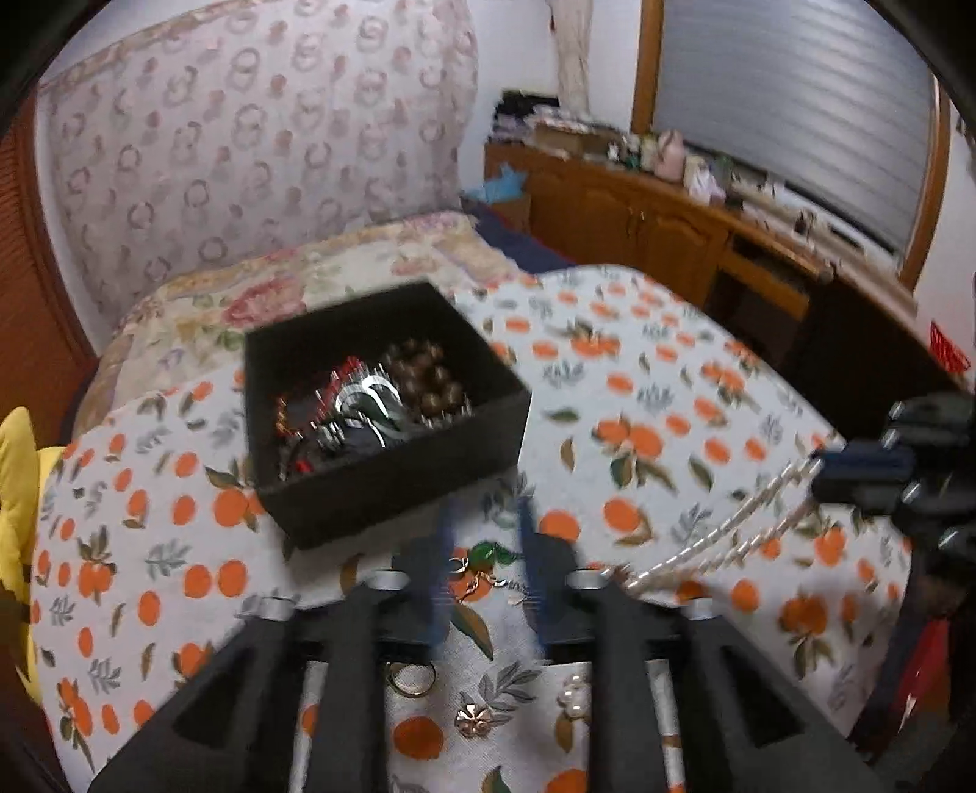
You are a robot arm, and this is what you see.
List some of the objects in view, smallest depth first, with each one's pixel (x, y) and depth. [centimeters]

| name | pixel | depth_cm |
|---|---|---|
| flower-shaped metal jewelry | [472, 720] | 11.8 |
| black box | [352, 495] | 15.4 |
| wooden cabinet | [679, 248] | 117.5 |
| pink bottle | [669, 166] | 124.0 |
| wooden cabinet | [609, 225] | 140.0 |
| wooden cabinet | [557, 215] | 162.3 |
| blue plastic bag | [508, 186] | 165.5 |

